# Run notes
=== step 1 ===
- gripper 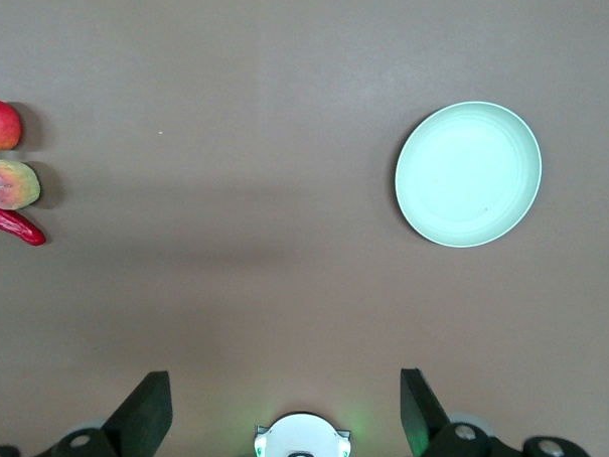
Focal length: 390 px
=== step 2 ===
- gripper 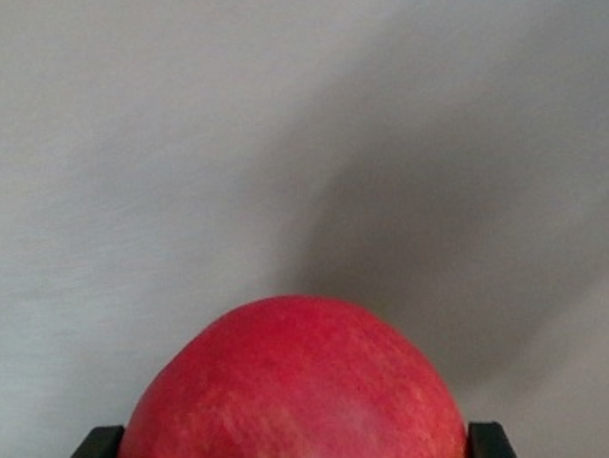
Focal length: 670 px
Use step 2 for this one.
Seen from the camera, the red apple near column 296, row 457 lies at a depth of 120 millimeters.
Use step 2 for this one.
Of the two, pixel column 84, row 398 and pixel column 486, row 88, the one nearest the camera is pixel column 486, row 88.
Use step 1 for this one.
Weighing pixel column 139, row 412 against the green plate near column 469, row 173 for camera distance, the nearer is pixel column 139, row 412.
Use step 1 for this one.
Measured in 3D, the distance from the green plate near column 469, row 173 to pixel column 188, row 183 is 451 millimeters.
